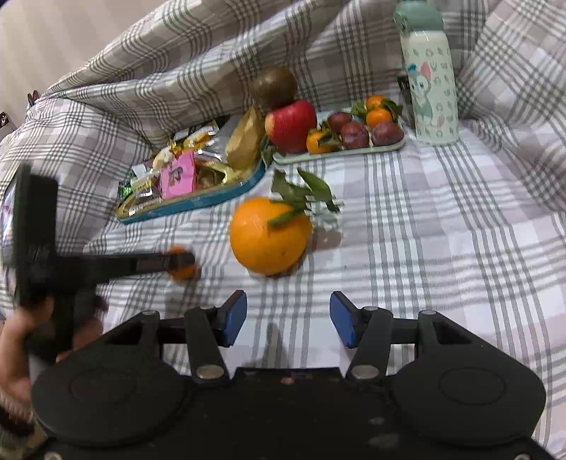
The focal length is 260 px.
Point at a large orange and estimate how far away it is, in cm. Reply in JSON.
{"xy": [264, 249], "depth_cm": 21.3}
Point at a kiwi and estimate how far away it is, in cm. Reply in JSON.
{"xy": [274, 88], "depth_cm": 31.0}
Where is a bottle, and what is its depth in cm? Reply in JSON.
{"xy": [427, 58], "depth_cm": 22.8}
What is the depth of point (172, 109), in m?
0.426
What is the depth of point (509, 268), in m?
0.163
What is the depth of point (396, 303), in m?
0.190
